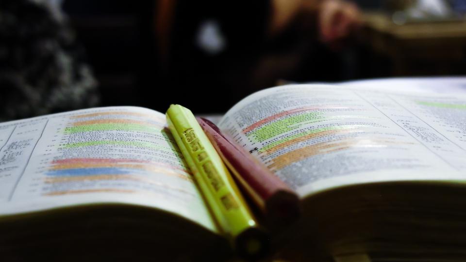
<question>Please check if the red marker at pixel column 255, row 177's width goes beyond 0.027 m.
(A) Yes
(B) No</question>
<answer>(B) No</answer>
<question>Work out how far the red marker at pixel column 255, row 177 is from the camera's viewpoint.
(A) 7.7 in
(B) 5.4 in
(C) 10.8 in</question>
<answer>(C) 10.8 in</answer>
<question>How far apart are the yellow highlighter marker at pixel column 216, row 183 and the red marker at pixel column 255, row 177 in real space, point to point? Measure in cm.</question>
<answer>1.8 cm</answer>
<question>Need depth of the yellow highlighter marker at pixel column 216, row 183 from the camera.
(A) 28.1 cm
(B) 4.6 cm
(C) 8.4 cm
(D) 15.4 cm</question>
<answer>(A) 28.1 cm</answer>
